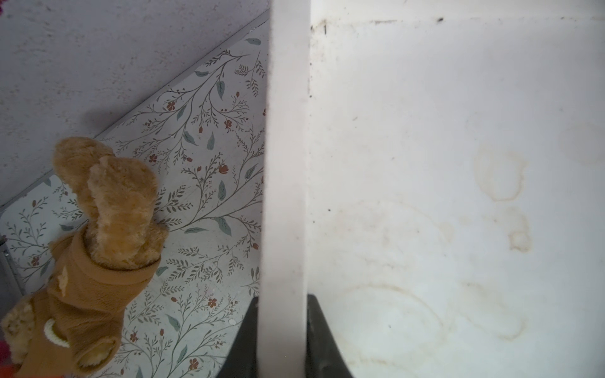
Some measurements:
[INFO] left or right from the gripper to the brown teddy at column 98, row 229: Left
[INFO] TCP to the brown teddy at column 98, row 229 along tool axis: 14.5 centimeters
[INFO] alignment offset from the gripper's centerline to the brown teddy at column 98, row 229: 23.1 centimeters to the left / 7.1 centimeters down
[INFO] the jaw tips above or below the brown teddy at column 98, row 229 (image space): Below
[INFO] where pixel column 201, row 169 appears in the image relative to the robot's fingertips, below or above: Above
